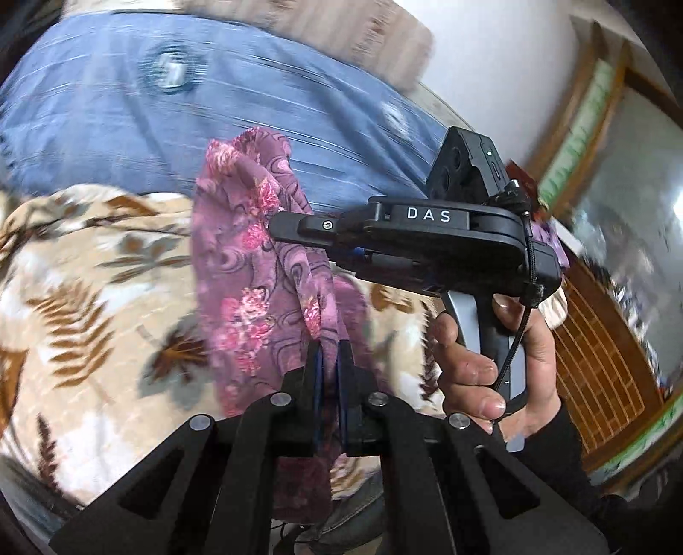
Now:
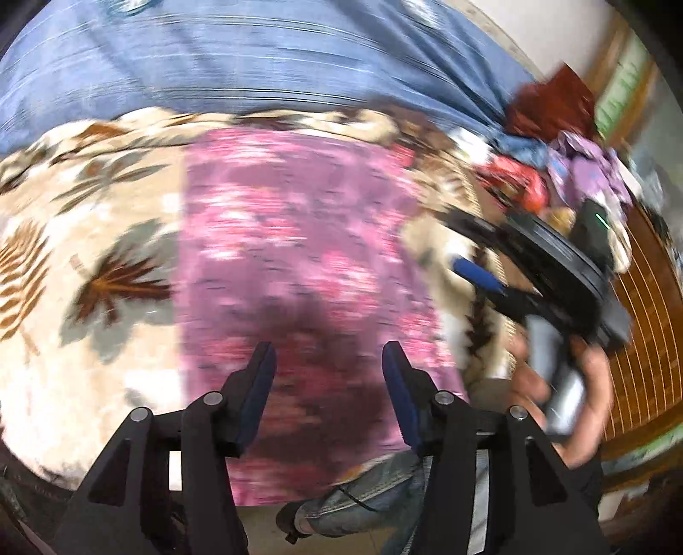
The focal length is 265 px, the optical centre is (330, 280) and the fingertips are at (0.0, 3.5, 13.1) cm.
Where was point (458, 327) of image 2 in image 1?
[413, 382]
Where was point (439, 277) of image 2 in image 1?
[399, 351]
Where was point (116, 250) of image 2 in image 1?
[180, 328]
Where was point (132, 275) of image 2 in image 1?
[198, 348]
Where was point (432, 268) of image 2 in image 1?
[394, 345]
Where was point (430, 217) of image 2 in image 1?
[394, 309]
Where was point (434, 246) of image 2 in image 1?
[396, 330]
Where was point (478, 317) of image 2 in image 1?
[429, 376]
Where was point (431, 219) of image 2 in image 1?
[394, 310]
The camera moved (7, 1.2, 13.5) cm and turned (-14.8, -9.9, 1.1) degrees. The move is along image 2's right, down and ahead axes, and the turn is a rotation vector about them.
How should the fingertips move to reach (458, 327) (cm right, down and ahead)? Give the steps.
In image 1: (413, 382)
Lens distortion: too large to triangulate
Depth by eye ≈ 27.3 cm
Right of the camera ≈ 14.6 cm
Down from the camera ≈ 5.3 cm
From the fingertips = (right, down, depth) − fingertips = (14.6, 5.3, 27.3) − (0.0, 3.5, 13.1) = (14.6, 1.8, 14.2) cm
Between the fingers? no
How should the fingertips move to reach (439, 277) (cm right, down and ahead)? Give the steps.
In image 1: (399, 351)
Lens distortion: small
With the camera's turn undone = (399, 351) rotated by (14.8, 9.9, -1.1) degrees = (448, 281)
Parallax in x = 448 − 439 = 9 px, too small to triangulate
Depth by eye ≈ 28.9 cm
Right of the camera ≈ 12.7 cm
Down from the camera ≈ -0.3 cm
From the fingertips = (right, down, depth) − fingertips = (12.7, -0.3, 28.9) − (0.0, 3.5, 13.1) = (12.7, -3.8, 15.8) cm
Between the fingers? no
